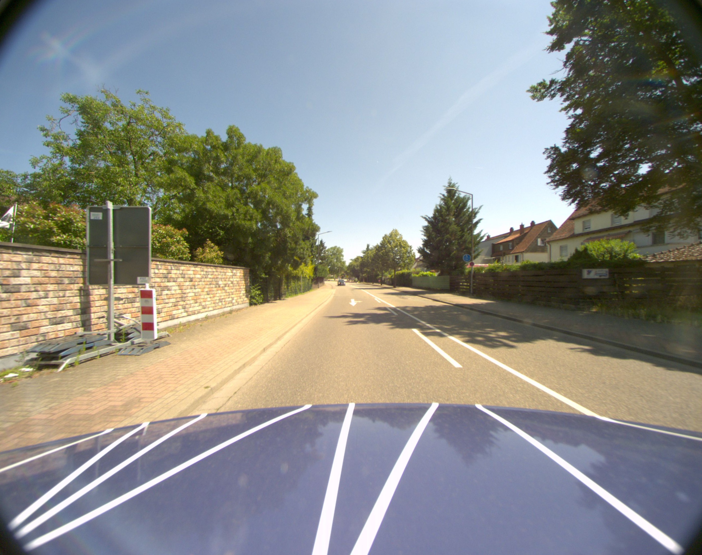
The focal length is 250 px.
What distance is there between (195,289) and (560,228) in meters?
44.9

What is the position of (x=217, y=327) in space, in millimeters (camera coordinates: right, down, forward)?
(-4410, 1537, 8065)

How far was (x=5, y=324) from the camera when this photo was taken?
389 centimetres

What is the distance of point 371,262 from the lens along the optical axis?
1998 inches

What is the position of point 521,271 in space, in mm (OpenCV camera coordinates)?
(10024, -526, 14611)

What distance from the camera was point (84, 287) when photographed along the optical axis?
16.2 ft

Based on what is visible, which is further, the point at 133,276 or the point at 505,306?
the point at 505,306

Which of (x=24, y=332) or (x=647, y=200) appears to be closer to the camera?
(x=24, y=332)

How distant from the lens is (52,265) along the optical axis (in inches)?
178

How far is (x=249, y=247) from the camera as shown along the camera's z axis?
40.1 feet

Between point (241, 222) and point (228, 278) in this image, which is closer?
point (228, 278)

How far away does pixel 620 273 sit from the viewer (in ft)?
35.5

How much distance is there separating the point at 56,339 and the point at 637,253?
37.3 m

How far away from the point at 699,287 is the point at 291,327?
1747cm

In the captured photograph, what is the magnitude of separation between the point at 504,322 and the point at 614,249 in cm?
2135

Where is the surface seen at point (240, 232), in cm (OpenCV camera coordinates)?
(-555, -237, 1220)

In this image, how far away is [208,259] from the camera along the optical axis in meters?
11.0

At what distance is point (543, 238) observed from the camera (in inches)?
1672

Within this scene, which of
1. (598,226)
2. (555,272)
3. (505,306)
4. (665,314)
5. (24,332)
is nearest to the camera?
(24,332)

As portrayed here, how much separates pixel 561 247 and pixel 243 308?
4020 centimetres

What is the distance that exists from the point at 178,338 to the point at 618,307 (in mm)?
16160

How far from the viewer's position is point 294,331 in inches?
319

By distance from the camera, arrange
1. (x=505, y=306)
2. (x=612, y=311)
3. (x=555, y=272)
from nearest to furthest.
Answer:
(x=612, y=311) < (x=555, y=272) < (x=505, y=306)
